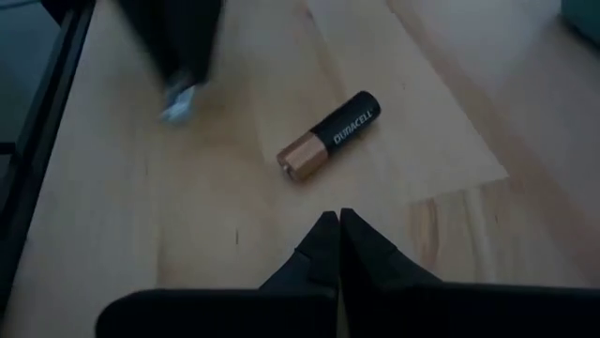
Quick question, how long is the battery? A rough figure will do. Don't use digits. five centimetres
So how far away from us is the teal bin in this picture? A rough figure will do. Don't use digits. fourteen centimetres
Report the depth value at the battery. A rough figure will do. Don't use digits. twelve centimetres
